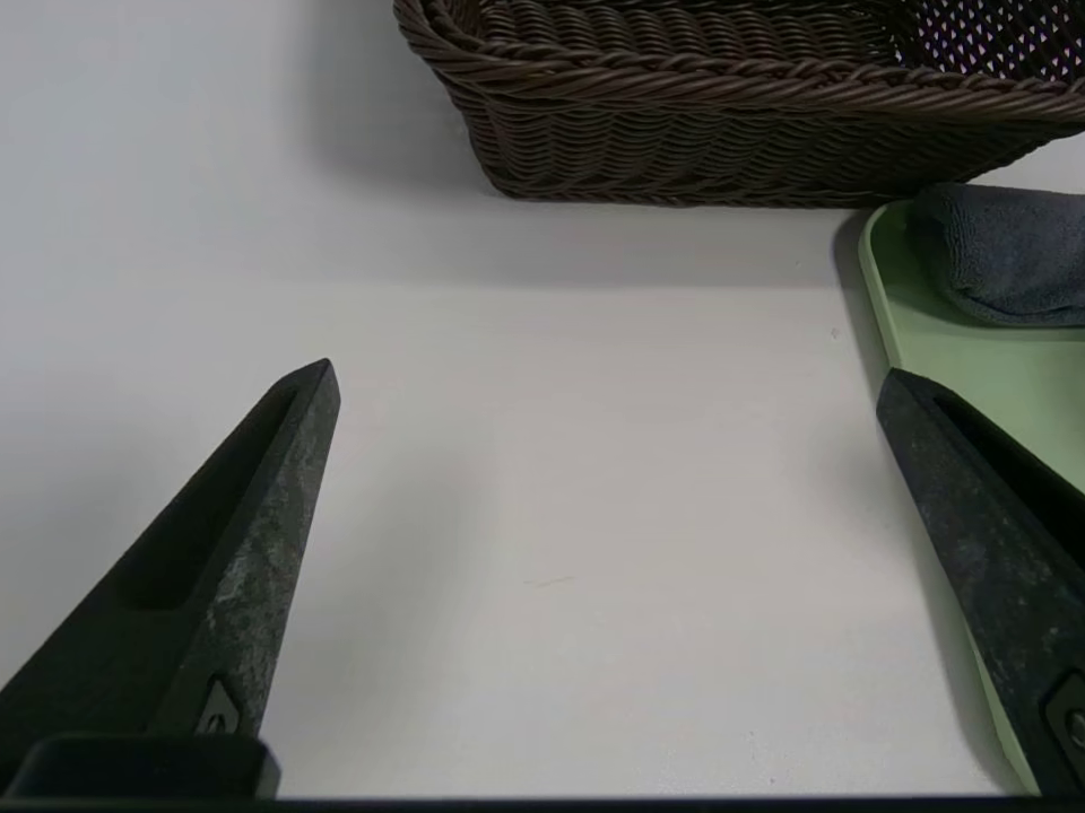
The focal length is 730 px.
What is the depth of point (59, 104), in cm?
34.1
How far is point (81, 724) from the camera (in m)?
0.062
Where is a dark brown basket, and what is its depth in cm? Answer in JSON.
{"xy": [754, 103], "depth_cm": 25.1}
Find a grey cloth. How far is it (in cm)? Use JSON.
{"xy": [1040, 258], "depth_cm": 29.7}
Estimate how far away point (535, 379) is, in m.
0.297
